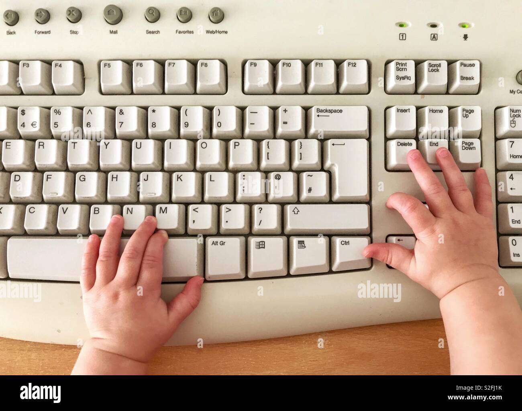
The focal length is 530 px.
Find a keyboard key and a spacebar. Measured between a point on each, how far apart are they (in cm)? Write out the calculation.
Keyboard key: at (326, 219), depth: about 31.4 cm
Spacebar: at (71, 254), depth: about 31.4 cm
Difference across the image: about 15.2 cm
Depth difference = 31.4 - 31.4 = 0.0 cm
Straight-line distance = sqrt(difference across the image^2 + depth difference^2) = sqrt(15.2^2 + 0.0^2) = 15.2 cm
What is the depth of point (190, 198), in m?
0.314
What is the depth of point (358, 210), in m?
0.315
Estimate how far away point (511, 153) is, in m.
0.313
